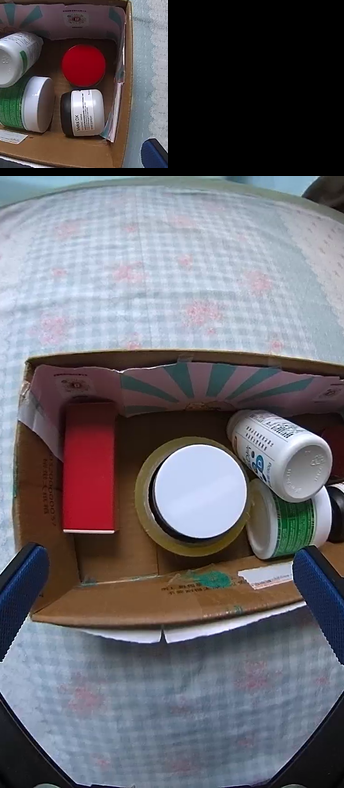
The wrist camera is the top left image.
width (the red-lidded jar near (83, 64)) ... 0.053 m
